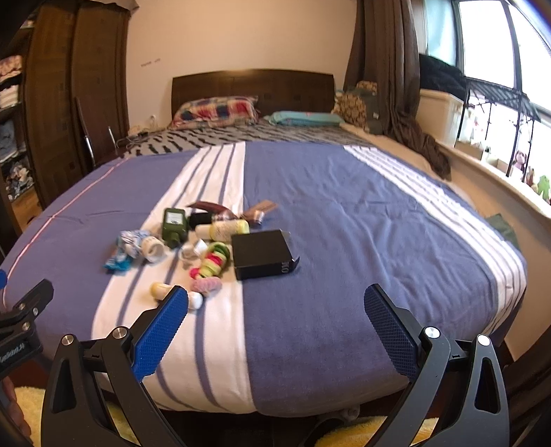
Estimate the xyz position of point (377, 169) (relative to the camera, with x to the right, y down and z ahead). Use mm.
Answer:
(360, -193, 691)

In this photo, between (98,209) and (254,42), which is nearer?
(98,209)

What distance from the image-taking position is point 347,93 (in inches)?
60.83

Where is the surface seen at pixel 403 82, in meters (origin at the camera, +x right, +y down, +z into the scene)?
(0.830, -0.921, 1.003)

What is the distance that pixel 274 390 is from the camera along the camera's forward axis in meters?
0.173

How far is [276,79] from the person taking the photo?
1601 mm

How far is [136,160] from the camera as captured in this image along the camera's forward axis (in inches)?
31.43

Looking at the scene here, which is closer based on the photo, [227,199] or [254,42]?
[227,199]

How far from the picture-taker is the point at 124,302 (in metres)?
0.212

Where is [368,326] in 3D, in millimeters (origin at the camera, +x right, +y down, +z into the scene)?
(102, 113, 203)

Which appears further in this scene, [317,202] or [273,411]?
[317,202]

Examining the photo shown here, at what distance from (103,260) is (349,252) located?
15.46 inches

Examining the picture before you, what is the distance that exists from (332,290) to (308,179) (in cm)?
36.2

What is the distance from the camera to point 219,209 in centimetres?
35.6

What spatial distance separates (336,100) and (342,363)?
203.1 cm

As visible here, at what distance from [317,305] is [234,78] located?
195.6 cm

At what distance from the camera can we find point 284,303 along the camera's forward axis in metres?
0.227

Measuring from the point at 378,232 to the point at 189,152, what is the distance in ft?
2.586

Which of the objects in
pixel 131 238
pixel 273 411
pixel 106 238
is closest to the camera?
pixel 273 411

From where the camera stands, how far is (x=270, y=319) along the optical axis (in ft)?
0.693

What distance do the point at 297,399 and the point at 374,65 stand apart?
2.025 metres

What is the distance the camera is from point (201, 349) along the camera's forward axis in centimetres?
18.2

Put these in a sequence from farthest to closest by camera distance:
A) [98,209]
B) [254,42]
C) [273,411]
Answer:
[254,42] > [98,209] > [273,411]
